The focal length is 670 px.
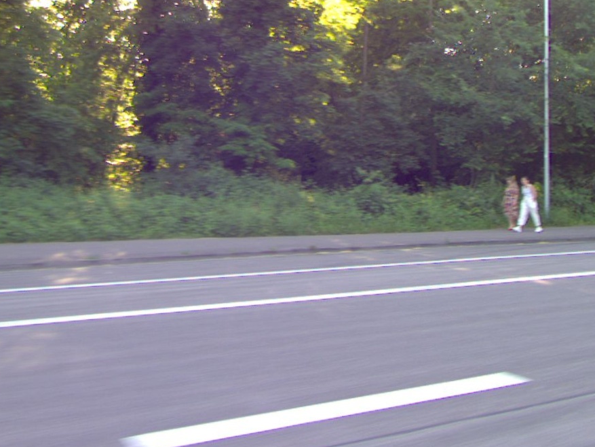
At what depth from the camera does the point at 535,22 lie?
83.6ft

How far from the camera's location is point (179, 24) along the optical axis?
21.6 m

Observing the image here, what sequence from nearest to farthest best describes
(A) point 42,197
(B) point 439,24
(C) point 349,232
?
(A) point 42,197, (C) point 349,232, (B) point 439,24

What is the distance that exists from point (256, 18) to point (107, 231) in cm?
1147

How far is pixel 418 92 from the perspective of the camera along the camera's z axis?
2334 centimetres

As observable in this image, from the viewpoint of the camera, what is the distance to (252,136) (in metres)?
21.6

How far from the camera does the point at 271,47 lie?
20.6 m

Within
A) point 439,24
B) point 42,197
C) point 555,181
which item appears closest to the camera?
point 42,197

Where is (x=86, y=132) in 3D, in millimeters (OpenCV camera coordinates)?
(-7793, -3182, 23878)

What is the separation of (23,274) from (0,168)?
9094mm

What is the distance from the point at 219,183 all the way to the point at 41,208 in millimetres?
5314

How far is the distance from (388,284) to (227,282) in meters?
2.20

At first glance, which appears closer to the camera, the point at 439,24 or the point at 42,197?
the point at 42,197

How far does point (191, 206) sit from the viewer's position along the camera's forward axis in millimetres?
17615

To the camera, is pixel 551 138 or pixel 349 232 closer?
pixel 349 232

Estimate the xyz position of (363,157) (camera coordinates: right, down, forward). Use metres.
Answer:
(2.21, -2.17, 23.07)

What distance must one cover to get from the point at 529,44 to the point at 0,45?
19380 mm

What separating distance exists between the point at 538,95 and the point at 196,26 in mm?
12376

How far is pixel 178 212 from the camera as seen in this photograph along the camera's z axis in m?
17.4

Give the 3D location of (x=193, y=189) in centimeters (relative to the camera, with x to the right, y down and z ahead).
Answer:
(-308, -95, 1941)

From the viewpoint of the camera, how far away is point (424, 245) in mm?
15816

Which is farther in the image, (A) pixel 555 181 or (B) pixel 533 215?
(A) pixel 555 181

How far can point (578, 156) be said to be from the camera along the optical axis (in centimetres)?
2703
